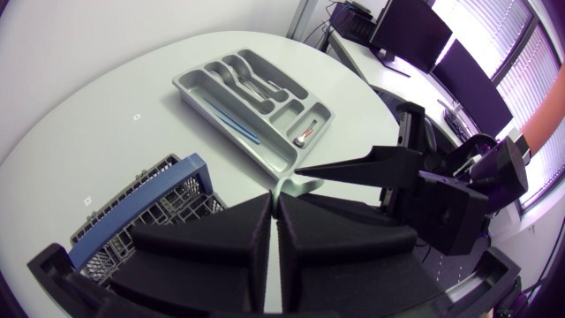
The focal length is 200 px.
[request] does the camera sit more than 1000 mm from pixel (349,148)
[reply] no
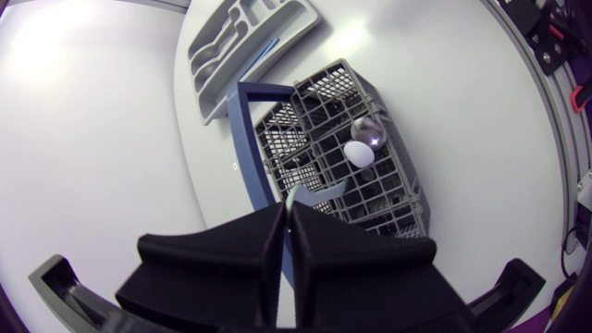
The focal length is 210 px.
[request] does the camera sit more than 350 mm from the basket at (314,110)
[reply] no
